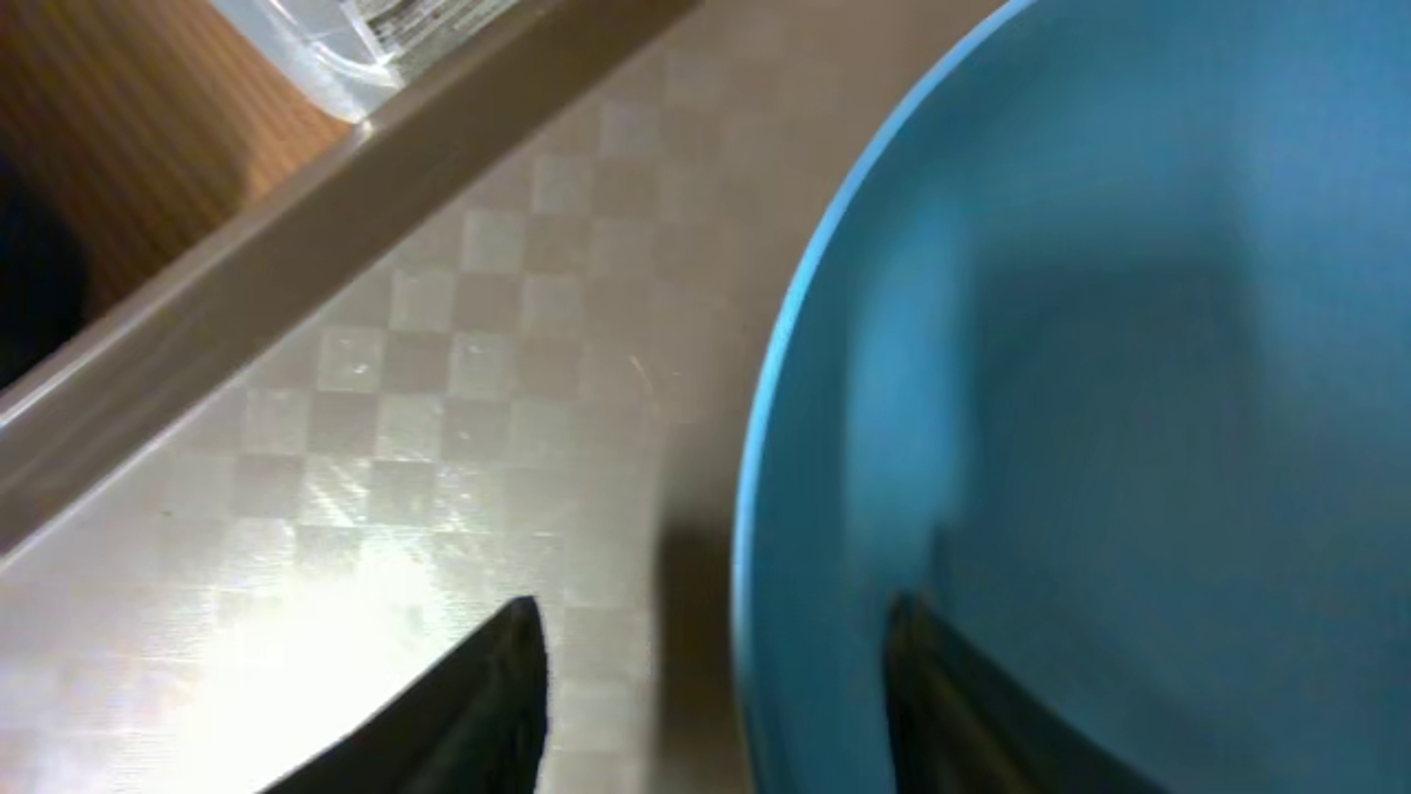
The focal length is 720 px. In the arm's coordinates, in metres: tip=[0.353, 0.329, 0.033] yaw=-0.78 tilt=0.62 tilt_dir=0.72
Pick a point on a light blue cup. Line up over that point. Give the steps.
Light blue cup: pixel (1081, 426)
Spot straight below the gripper: (687, 620)
Gap right in the image ≈ 0.073 m
Gap up in the image ≈ 0.036 m
Image right, in the arm's axes = (cos(yaw), sin(yaw)) = (cos(-0.78), sin(-0.78)) = (0.711, -0.703)
Image up, in the arm's axes = (-sin(yaw), cos(yaw)) = (0.703, 0.711)
Move = gap right · image right + gap up · image up = 0.073 · (0.711, -0.703) + 0.036 · (0.703, 0.711) = (0.077, -0.026) m
New position = tip + move = (0.353, 0.329) + (0.077, -0.026) = (0.430, 0.303) m
Distance to move = √(0.077² + (-0.026)²) = 0.081 m
Lined up to begin with (within 0.02 m)? 0.081 ≥ 0.02, so no
